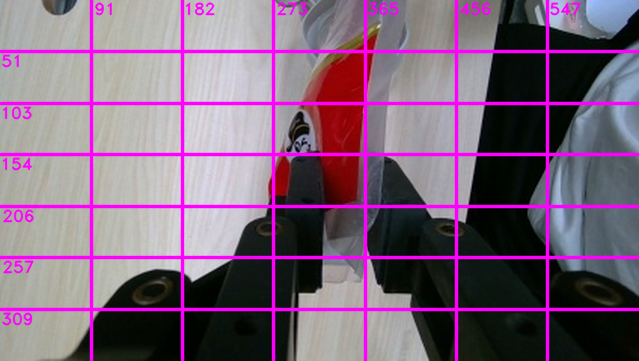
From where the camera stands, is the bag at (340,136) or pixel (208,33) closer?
The bag at (340,136).
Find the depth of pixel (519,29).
Approx. 42.6 cm.
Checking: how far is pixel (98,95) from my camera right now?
Approx. 38.6 cm.
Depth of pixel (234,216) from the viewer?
Approx. 36.2 cm.
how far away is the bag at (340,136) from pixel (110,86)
Approx. 39.1 cm.
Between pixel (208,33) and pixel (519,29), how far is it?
Approx. 39.4 cm.
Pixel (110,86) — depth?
Approx. 38.5 cm.
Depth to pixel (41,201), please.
Approx. 38.8 cm.
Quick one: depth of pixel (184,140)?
Approx. 37.2 cm.
